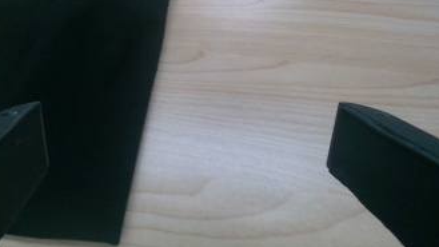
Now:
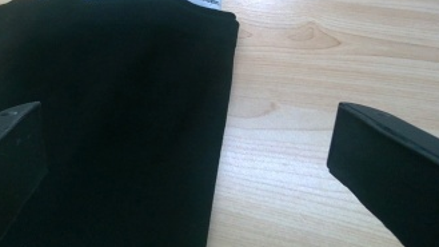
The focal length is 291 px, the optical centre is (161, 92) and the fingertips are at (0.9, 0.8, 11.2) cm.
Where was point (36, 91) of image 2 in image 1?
out of view
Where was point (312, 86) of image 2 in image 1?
[236, 35]
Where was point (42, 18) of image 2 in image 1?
out of view
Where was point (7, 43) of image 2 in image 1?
out of view
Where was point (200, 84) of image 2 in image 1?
[134, 36]
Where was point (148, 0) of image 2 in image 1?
out of view
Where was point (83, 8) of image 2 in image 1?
out of view
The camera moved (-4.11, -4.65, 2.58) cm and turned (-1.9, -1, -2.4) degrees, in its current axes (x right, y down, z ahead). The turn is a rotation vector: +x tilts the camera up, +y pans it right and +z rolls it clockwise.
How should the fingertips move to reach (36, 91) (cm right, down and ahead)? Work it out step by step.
Same point in image 1: out of view, so can't triangulate
Depth ~ 19.8 cm
Right of the camera = (x - centre x) * depth / focal length = (36 - 161) * 19.8 / 291 = -8.5 cm
Down from the camera = (y - centre y) * depth / focal length = (91 - 92) * 19.8 / 291 = -0.1 cm
From the fingertips = (right, down, depth) - fingertips = (-8.5, -0.1, 19.8) - (0.9, 0.8, 11.2) = (-9.4, -0.9, 8.6) cm
Between the fingers? no
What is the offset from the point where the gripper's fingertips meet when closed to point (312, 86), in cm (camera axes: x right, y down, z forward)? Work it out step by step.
Same point in image 1: (236, 35)
Lens distortion: small
With the camera's turn undone = (236, 35) rotated by (1.9, 1, 2.4) degrees = (245, 28)
Shift in x = 245 - 312 = -67 px
Pixels from centre = 245 - 161 = 84 px
Depth = (focal length * move right - pixels from centre * move ahead) / shift = (291 * (-4.11) - 84 * 2.58) / (-67) = (-1196.01 - 216.72) / (-67) = -1412.73 / (-67) = 21.1 cm
Right of the camera = (x - centre x) * depth / focal length = (312 - 161) * 21.1 / 291 = 10.9 cm
Down from the camera = (y - centre y) * depth / focal length = (86 - 92) * 21.1 / 291 = -0.4 cm
From the fingertips = (right, down, depth) - fingertips = (10.9, -0.4, 21.1) - (0.9, 0.8, 11.2) = (10.0, -1.2, 9.9) cm
Between the fingers? no
